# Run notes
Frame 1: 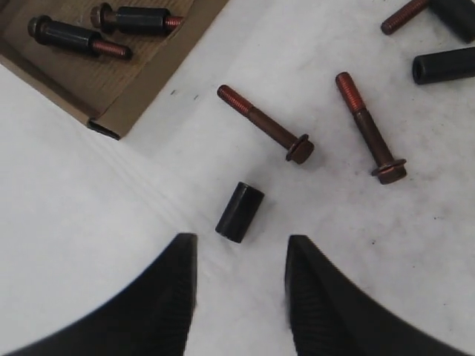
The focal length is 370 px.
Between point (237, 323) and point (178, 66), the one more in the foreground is point (237, 323).
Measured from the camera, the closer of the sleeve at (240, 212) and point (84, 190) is the sleeve at (240, 212).
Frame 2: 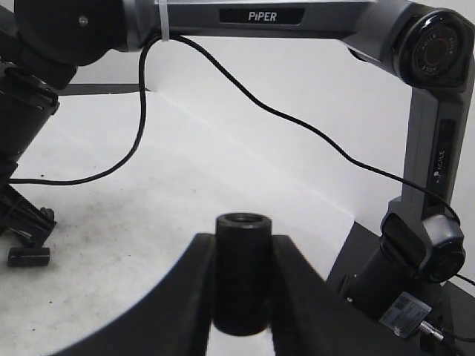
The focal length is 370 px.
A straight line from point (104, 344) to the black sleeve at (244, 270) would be 4.9 cm long.
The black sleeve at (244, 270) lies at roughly 10.3 cm from the camera.
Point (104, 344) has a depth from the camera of 6.0 cm.
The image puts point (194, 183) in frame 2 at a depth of 63.3 cm.
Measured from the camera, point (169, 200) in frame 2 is 55.6 cm away.
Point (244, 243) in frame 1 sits 22.7 cm from the camera.
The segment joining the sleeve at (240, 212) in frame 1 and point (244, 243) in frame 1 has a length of 2.4 cm.
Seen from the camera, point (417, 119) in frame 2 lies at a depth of 39.8 cm.
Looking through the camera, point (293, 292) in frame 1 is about 10.8 cm away.
